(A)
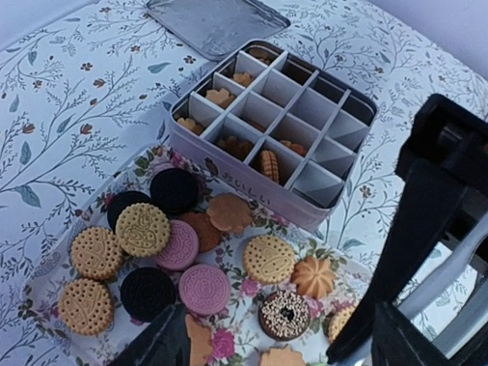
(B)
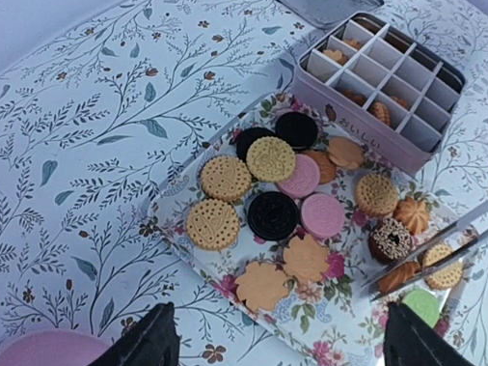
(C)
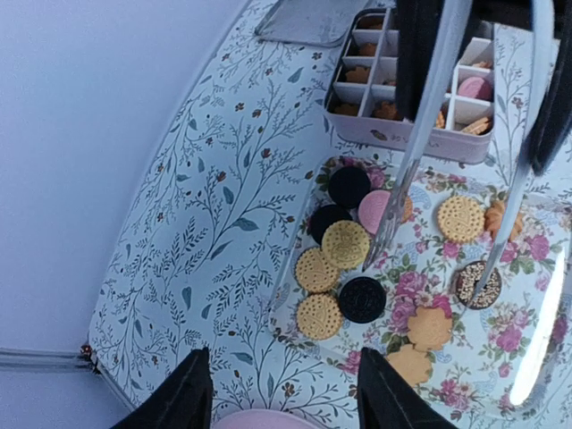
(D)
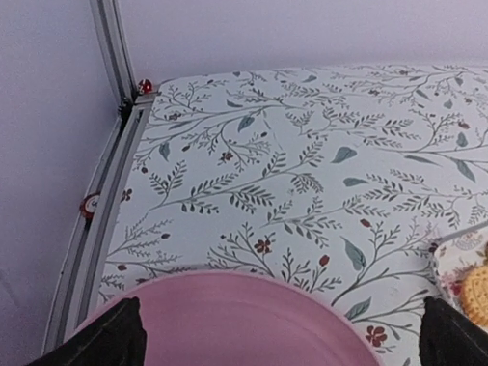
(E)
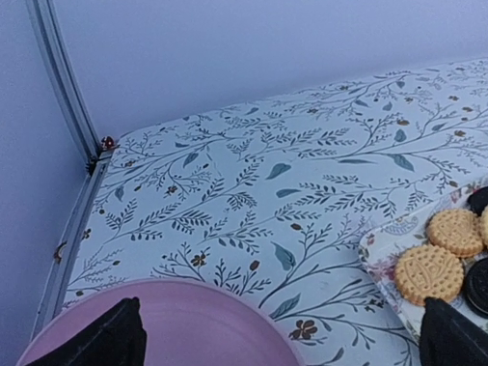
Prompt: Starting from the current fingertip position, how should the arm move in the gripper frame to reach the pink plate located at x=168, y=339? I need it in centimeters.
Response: left: 7.4 / down: 9.9 / forward: 5.1

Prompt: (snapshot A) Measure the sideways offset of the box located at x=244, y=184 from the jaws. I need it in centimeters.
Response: left: 3.4

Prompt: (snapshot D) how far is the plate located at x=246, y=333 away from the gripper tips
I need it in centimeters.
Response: 10.8

